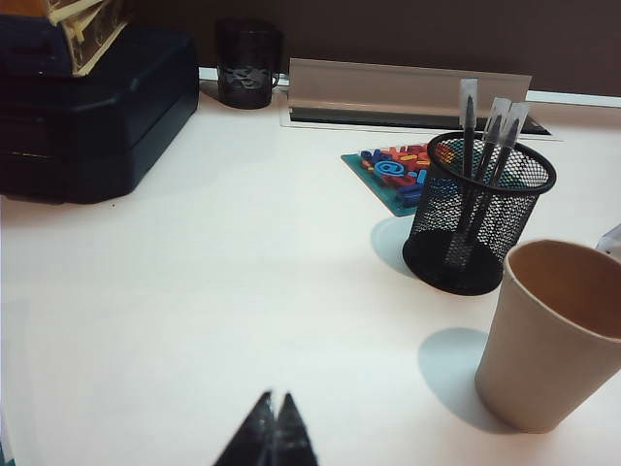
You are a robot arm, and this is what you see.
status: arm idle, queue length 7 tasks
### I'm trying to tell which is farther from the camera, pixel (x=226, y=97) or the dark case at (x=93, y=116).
pixel (x=226, y=97)

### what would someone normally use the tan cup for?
It's normally used for holding a drink.

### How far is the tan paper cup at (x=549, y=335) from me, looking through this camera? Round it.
around 8in

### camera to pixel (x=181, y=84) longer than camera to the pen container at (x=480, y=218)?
yes

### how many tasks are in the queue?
7 tasks

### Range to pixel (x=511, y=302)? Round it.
around 9in

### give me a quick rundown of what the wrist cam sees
A white tabletop with a tan cup and a black holder with pens on the right, and a colorful flat item behind the holder. A dark case with something stacked on it sits at the left, and a dark cup stands near the back edge. The tips of the gripper show at the bottom.

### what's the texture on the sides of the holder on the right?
It's an open black mesh.

